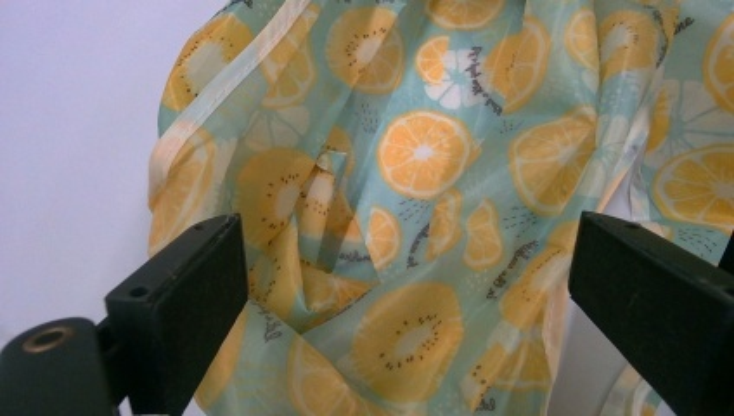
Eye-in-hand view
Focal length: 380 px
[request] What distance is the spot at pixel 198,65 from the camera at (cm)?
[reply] 14.9 cm
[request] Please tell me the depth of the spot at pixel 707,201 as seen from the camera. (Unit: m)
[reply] 0.166 m
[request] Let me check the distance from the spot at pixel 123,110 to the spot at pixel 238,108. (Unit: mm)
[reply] 163 mm
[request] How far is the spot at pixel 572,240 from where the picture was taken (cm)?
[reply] 14.2 cm
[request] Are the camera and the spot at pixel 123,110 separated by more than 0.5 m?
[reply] no
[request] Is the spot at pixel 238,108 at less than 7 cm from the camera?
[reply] no
